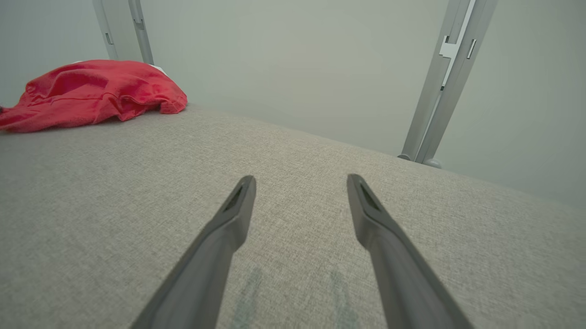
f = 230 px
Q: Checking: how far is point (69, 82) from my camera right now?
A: 334 millimetres.
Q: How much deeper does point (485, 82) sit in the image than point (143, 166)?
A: 207 millimetres.
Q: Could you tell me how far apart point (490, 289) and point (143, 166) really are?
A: 301 millimetres.
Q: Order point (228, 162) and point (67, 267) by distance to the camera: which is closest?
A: Point (67, 267).
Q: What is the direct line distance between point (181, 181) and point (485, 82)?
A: 565 millimetres.
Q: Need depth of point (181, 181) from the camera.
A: 211 millimetres.
